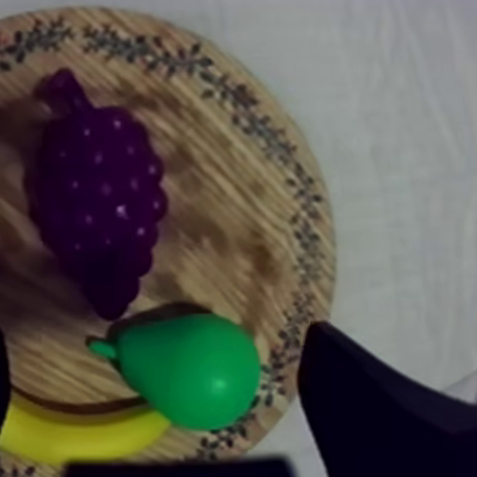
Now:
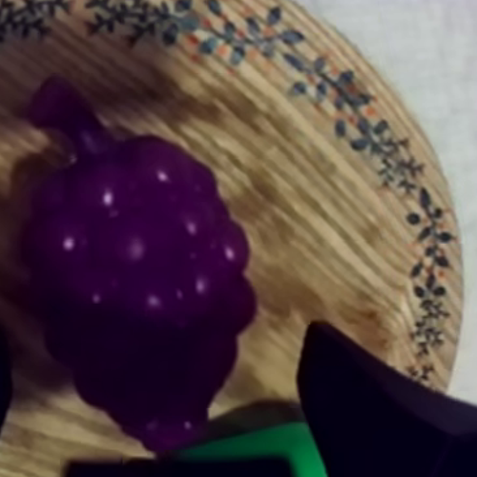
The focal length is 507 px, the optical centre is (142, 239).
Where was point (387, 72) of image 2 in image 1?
[275, 88]
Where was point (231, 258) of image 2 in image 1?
[152, 172]
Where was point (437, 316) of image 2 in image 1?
[314, 255]
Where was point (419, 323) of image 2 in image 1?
[299, 259]
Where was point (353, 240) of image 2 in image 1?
[245, 193]
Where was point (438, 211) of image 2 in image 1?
[310, 180]
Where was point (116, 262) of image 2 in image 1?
[88, 165]
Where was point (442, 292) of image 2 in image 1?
[316, 238]
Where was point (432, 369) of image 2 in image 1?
[313, 297]
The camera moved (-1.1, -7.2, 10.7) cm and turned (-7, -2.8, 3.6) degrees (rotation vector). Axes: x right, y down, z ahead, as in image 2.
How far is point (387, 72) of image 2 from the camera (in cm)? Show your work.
Same point in image 1: (275, 88)
Lens distortion: too large to triangulate
Estimated depth ≈ 19.6 cm
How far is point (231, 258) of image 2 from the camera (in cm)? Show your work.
Same point in image 1: (152, 172)
Lens distortion: small
Without the rotation = (152, 172) rotated by (7, 2.8, -3.6) degrees = (171, 106)
Disparity in y = 106 - 258 = -152 px
Pixels from centre = 106 - 239 = -133 px
Depth = (focal length × move down - pixels from centre × move ahead) / disparity = (507 × (-7.2) - (-133) × 10.7) / (-152) = (-3650.4 - (-1423.1)) / (-152) = -2227.3 / (-152) = 14.7 cm
